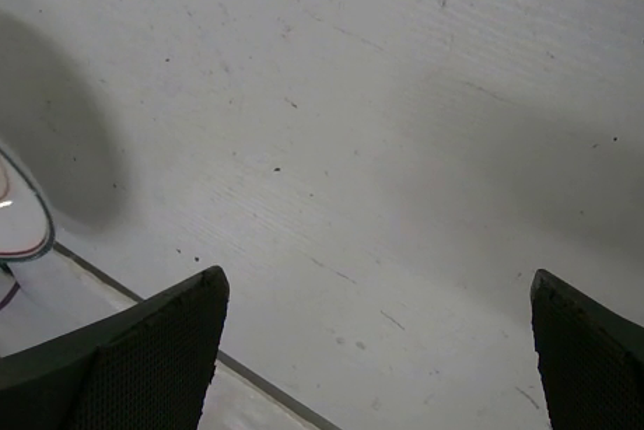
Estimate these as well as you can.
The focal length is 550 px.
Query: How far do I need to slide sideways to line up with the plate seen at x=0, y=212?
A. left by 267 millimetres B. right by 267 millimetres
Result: A
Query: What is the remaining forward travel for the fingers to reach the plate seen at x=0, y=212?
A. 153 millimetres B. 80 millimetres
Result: A
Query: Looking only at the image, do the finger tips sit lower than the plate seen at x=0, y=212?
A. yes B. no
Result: A
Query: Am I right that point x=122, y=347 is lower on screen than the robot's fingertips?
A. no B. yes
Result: B
